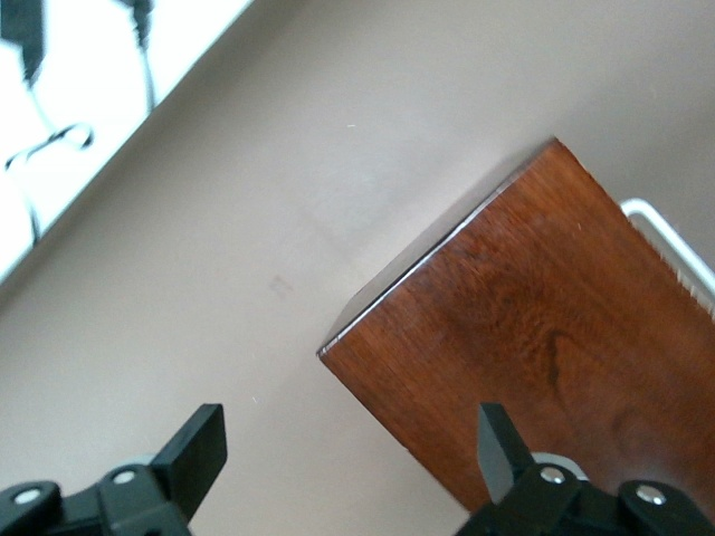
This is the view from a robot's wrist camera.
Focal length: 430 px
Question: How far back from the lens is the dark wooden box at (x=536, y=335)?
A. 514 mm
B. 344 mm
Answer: B

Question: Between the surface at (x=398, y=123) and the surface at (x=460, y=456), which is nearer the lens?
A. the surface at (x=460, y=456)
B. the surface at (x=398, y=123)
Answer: A

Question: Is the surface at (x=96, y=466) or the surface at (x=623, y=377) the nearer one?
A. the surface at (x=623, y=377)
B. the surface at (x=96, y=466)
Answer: A

